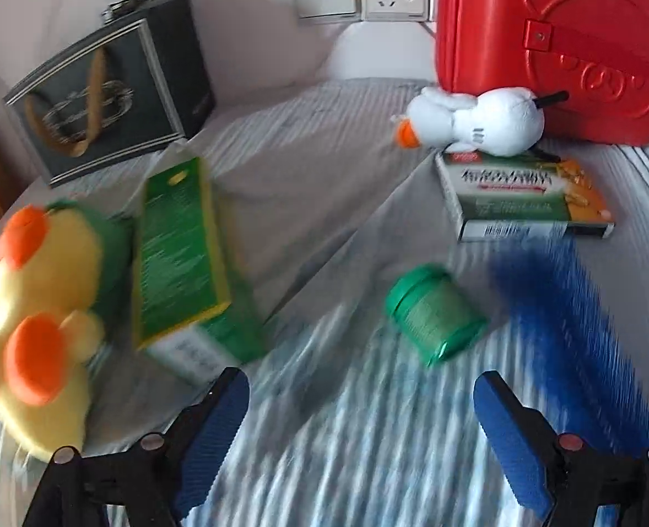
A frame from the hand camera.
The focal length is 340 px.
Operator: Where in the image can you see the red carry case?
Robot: x=558, y=31
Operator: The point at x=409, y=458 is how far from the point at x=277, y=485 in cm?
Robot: 6.6 cm
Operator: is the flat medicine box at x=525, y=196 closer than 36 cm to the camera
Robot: Yep
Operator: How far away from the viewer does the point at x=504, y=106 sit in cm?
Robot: 21.0 cm
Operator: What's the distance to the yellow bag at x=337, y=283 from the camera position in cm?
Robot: I can't tell, because I don't see any yellow bag.
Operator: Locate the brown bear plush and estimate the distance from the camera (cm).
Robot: I can't tell, because I don't see any brown bear plush.
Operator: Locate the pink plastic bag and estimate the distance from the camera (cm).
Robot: I don't see any pink plastic bag in this image.
